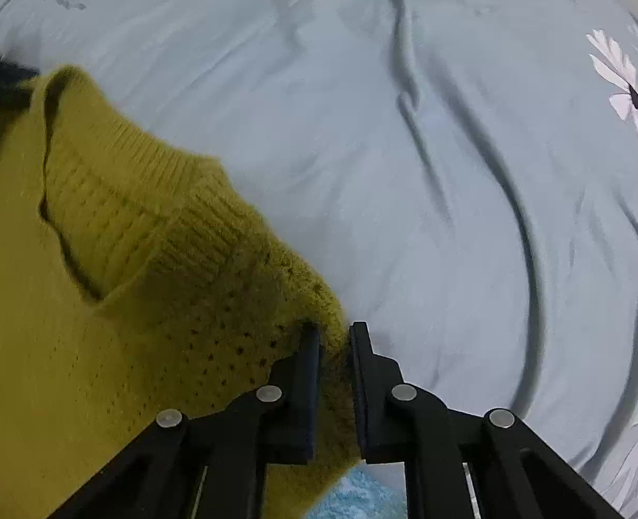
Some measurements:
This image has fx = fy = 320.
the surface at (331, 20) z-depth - 203 millimetres
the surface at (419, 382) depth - 160 millimetres
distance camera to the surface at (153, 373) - 137 millimetres
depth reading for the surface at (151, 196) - 139 millimetres
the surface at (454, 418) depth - 70 millimetres
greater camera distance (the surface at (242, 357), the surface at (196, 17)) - the surface at (196, 17)
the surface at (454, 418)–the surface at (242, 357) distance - 90 millimetres
